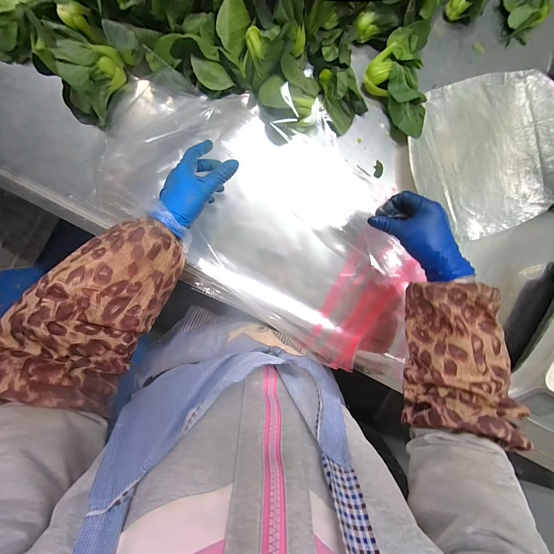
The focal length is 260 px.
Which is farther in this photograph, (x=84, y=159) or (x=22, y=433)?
(x=84, y=159)

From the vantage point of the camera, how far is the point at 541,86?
425mm

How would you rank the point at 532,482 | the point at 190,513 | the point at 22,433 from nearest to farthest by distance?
the point at 190,513 < the point at 22,433 < the point at 532,482

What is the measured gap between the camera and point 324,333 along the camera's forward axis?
455 mm

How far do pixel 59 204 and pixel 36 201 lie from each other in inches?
1.21

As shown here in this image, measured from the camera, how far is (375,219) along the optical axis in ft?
1.220

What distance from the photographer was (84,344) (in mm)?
263

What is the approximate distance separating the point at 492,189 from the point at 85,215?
0.680 meters

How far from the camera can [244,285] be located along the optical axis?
450 millimetres

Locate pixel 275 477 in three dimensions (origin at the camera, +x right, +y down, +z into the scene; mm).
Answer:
(-1, 125, 165)

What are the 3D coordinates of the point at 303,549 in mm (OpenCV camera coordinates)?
(14, 140, 136)

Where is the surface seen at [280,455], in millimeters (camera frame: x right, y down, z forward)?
(3, 124, 183)

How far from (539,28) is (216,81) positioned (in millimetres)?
544

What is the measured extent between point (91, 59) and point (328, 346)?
1.799 ft

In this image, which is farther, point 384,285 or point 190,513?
point 384,285

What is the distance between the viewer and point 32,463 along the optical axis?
188mm

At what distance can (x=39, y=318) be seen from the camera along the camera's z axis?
244 millimetres

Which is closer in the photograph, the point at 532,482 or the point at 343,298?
the point at 343,298

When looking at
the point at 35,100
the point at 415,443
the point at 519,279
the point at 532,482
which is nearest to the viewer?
the point at 415,443

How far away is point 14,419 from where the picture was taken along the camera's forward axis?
0.702 feet

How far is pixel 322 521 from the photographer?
15.4 cm

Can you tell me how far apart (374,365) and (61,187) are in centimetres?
59.9

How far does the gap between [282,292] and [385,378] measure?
0.758 ft
